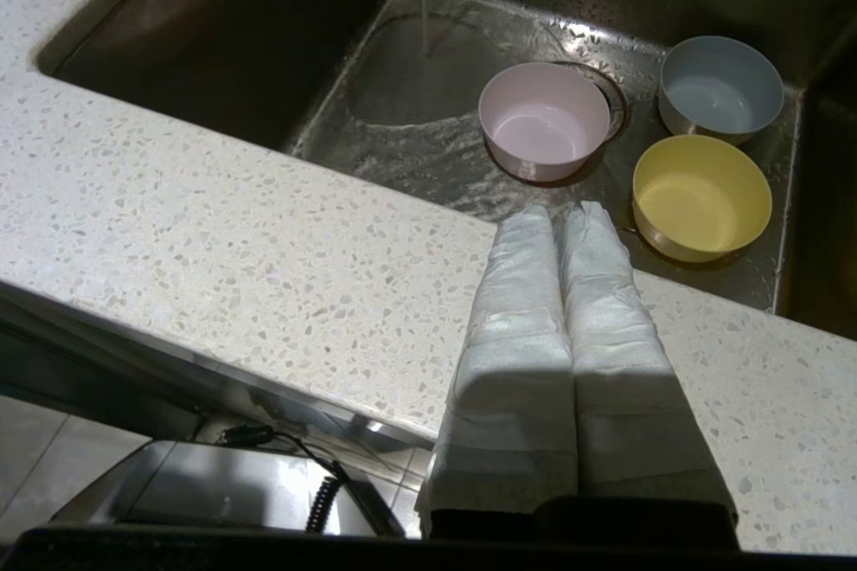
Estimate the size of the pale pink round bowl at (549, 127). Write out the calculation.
True size ~ 12.1 cm
Opposite edges: (494, 77), (585, 160)
Apparent size = sqrt((585 - 494)**2 + (160 - 77)**2) = 123 px
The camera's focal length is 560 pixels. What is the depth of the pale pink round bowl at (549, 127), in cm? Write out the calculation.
Distance from the camera = focal length * true size / apparent size = 560 * 12.1 / 123 = 55.1 cm
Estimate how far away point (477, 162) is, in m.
0.550
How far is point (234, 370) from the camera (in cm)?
22.6
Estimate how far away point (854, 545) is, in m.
0.201
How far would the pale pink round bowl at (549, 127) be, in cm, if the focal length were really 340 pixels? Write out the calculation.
Distance from the camera = focal length * true size / apparent size = 340 * 12.1 / 123 = 33.4 cm
